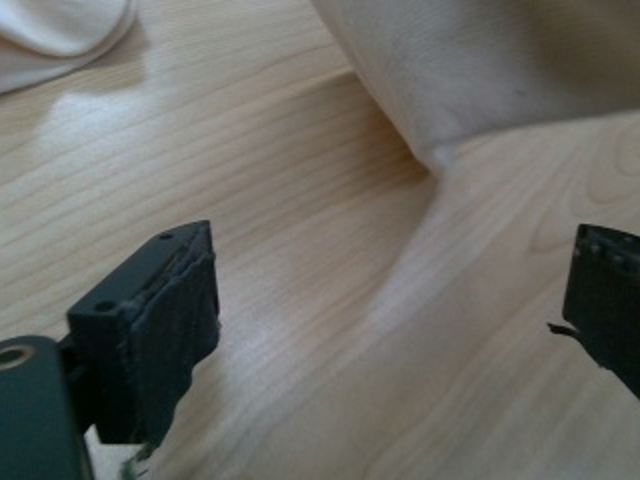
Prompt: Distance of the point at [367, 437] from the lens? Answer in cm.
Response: 10.8

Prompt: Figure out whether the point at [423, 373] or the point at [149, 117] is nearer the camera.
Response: point at [423, 373]

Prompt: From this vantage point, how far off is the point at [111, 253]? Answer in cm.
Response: 12.5

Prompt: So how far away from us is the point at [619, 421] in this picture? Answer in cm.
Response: 12.0

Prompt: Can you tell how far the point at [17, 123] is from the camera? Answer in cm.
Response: 14.5

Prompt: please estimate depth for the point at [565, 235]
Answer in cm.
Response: 15.8

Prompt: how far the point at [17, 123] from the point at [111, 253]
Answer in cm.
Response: 6.0

